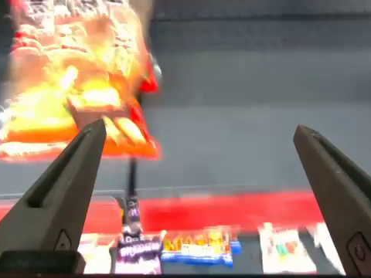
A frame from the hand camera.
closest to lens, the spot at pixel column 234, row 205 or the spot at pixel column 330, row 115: The spot at pixel column 234, row 205.
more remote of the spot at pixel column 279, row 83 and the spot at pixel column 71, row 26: The spot at pixel column 279, row 83.
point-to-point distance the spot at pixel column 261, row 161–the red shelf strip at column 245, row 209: 64 mm.
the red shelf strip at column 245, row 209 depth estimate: 250 mm.
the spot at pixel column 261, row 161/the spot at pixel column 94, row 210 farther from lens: The spot at pixel column 261, row 161.
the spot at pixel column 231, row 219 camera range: 254 mm.
